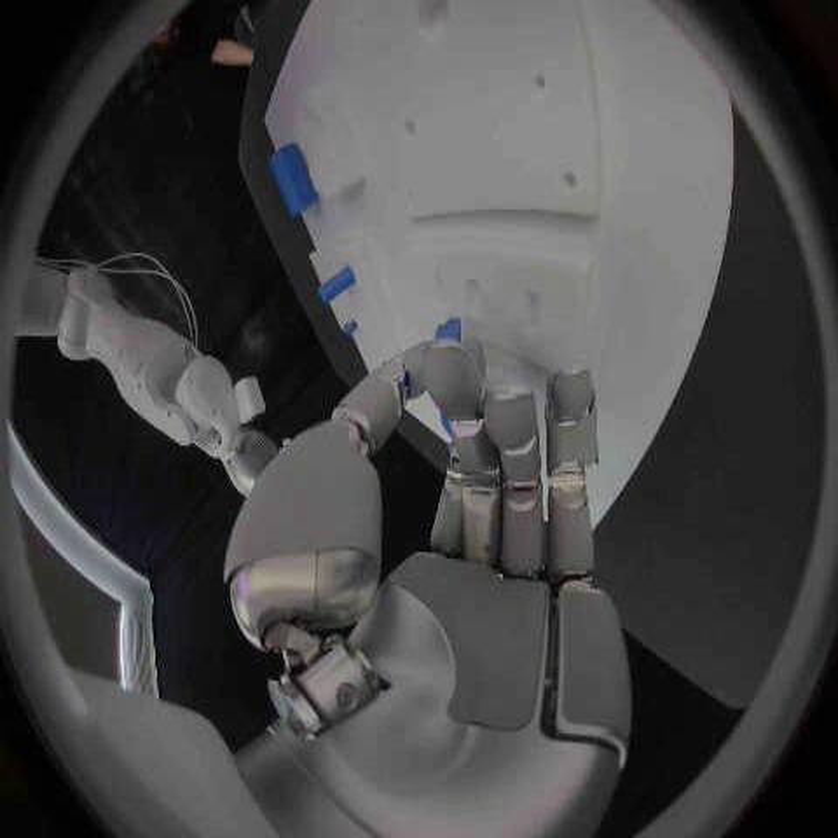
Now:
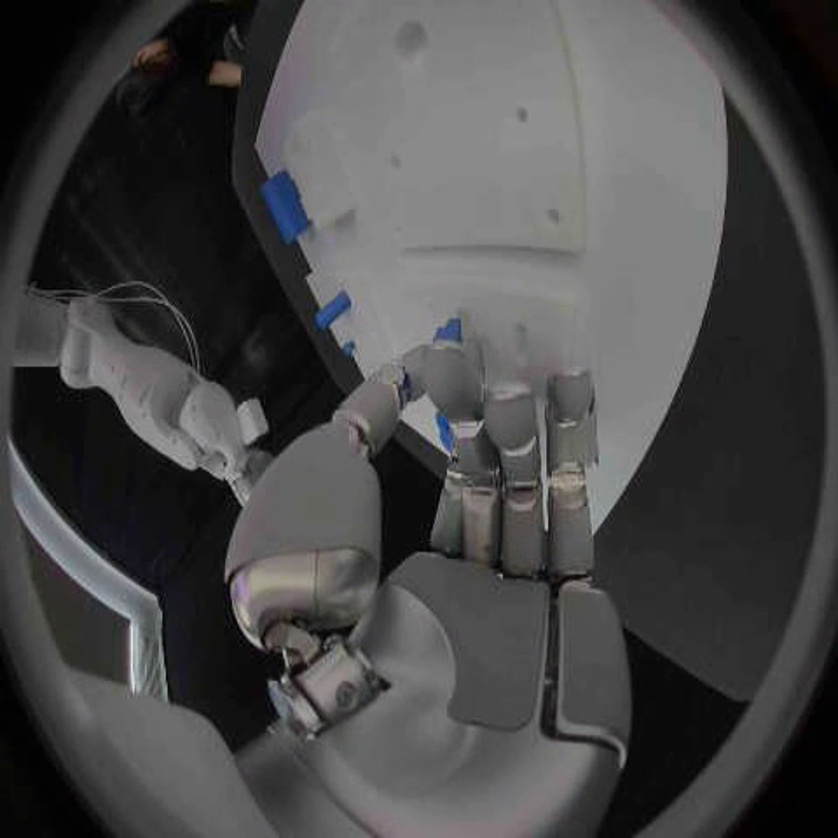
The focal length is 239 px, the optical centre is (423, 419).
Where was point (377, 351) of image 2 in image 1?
[379, 332]
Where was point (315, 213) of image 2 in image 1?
[323, 186]
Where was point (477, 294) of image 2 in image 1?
[488, 261]
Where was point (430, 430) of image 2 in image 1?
[431, 420]
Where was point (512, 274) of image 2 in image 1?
[524, 243]
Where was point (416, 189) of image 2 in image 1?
[429, 154]
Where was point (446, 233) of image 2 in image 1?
[458, 198]
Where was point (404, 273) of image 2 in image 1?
[412, 244]
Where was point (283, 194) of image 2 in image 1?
[291, 167]
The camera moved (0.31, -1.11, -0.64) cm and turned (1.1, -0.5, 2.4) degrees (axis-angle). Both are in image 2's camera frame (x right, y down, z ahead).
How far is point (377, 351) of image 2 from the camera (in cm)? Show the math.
In image 1: (379, 332)
Lens distortion: too large to triangulate
Depth ≈ 25.7 cm
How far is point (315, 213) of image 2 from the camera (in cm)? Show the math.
In image 1: (323, 186)
Lens distortion: too large to triangulate
Depth ≈ 16.7 cm
